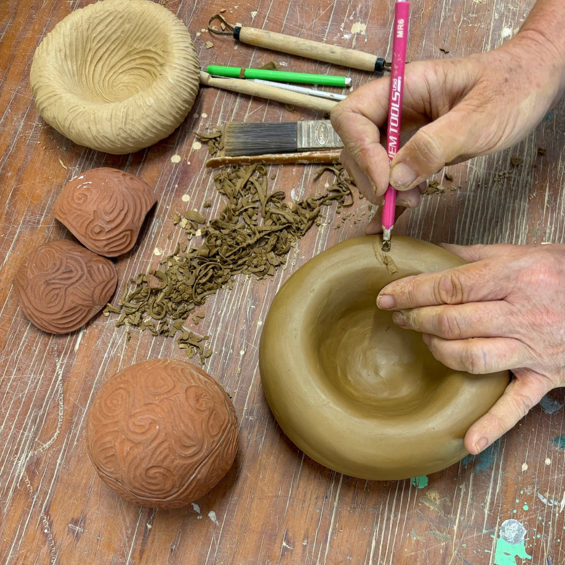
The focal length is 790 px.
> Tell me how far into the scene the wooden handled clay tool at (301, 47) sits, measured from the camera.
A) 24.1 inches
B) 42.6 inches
A)
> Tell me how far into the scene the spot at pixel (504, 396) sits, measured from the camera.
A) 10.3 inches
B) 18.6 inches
B)
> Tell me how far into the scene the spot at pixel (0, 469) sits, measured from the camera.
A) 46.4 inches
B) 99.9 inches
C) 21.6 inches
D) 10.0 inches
C)
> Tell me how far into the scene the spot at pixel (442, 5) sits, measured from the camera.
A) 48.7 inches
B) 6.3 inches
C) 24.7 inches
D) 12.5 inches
C)
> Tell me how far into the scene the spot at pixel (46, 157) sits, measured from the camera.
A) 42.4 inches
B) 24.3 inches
B)
